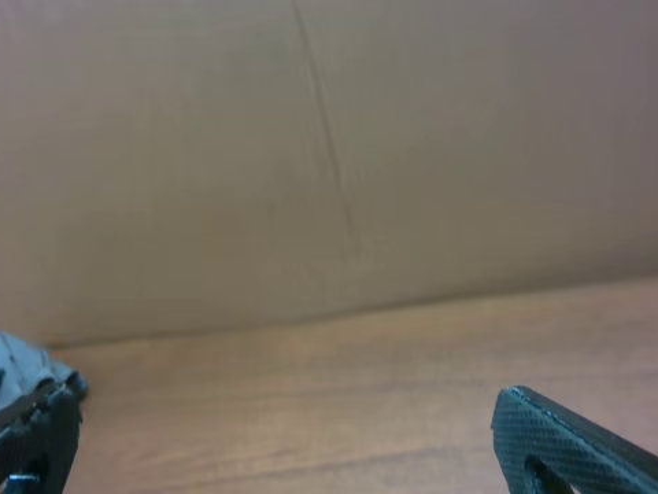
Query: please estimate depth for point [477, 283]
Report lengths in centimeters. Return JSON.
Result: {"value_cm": 66.9}
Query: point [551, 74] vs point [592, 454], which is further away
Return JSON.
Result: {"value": "point [551, 74]"}
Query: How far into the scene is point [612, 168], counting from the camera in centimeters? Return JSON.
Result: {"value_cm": 56.2}
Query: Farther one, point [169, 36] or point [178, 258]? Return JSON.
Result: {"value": "point [178, 258]"}
